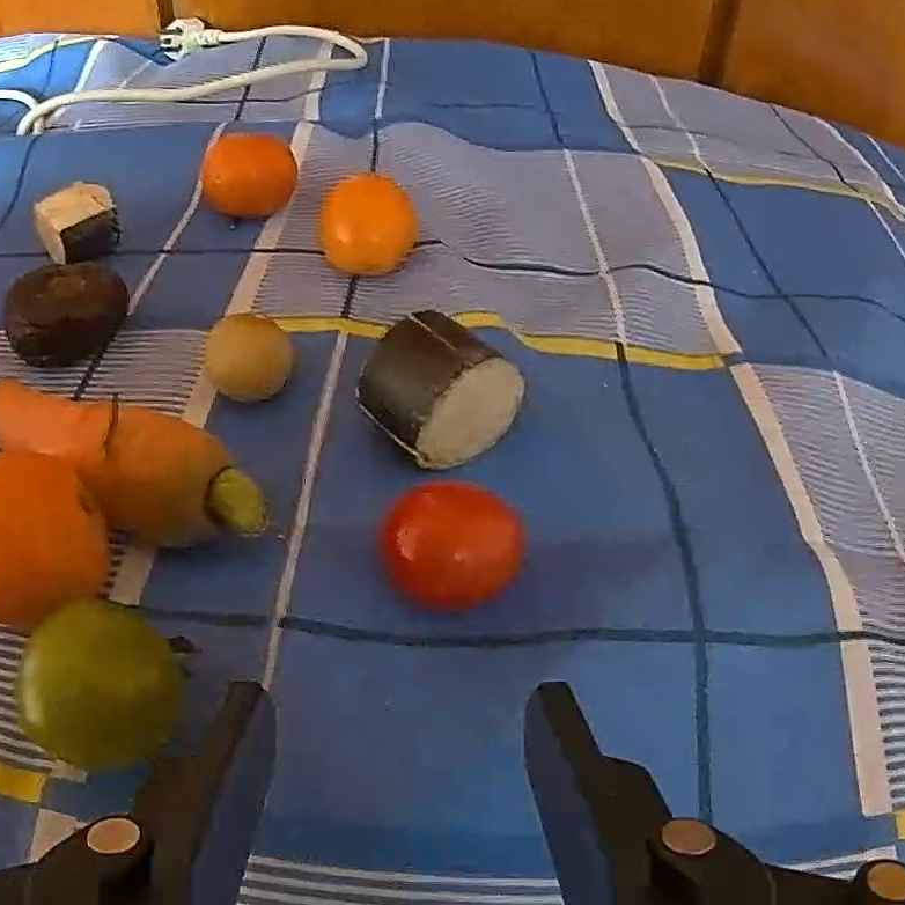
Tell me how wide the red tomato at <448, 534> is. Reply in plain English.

0.031 metres

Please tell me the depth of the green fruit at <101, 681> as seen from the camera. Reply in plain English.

Roughly 0.118 metres from the viewpoint.

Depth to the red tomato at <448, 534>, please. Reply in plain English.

It's about 0.149 metres away.

